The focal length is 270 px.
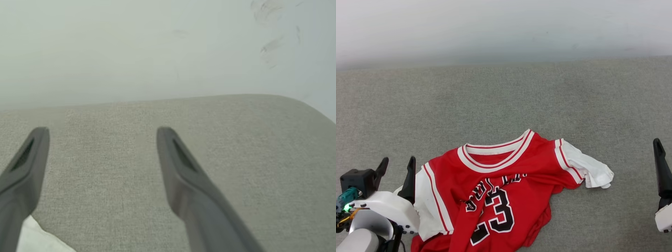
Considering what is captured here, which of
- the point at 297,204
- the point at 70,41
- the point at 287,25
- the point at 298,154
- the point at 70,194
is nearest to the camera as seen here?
the point at 70,194

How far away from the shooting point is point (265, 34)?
0.650m

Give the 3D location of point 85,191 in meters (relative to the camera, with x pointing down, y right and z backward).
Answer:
(0.076, -0.094, -0.299)

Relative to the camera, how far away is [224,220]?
3.02 inches

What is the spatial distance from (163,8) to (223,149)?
345 mm

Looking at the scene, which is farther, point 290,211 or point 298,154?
point 298,154

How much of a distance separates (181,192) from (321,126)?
438mm

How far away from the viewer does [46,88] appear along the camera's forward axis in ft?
2.024

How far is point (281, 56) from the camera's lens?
2.260ft

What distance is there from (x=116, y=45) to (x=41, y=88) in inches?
8.43

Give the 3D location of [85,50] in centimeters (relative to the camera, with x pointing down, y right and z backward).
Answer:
(-17.4, -18.5, -58.6)

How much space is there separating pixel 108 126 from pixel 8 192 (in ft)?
1.135

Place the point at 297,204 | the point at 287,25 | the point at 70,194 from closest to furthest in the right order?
the point at 70,194 → the point at 297,204 → the point at 287,25

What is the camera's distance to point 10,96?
2.004 ft

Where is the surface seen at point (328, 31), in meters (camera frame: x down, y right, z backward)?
(-0.208, 0.345, -0.677)

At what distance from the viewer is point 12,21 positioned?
0.517 meters

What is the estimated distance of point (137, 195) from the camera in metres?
0.304

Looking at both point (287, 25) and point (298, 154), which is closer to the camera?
point (298, 154)

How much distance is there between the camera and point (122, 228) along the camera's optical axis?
0.885 ft

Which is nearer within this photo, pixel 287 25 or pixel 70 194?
pixel 70 194

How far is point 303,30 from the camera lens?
0.664 m

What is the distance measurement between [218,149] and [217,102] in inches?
5.43

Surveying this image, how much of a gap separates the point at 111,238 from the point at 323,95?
0.697 m
